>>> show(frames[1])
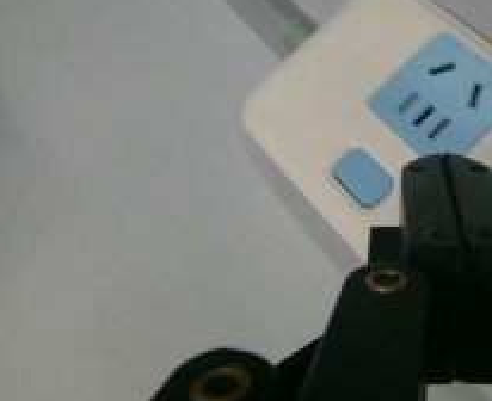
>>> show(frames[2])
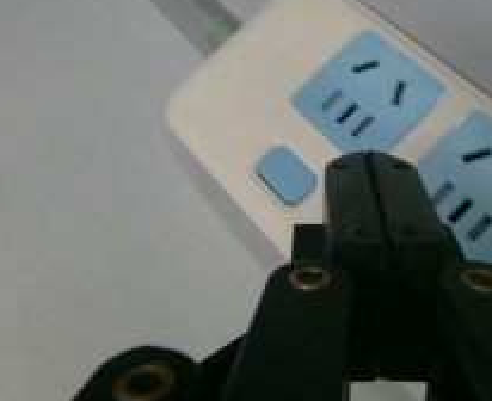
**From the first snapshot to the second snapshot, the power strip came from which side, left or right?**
right

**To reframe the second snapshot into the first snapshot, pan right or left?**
left

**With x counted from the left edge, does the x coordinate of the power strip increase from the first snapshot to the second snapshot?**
no

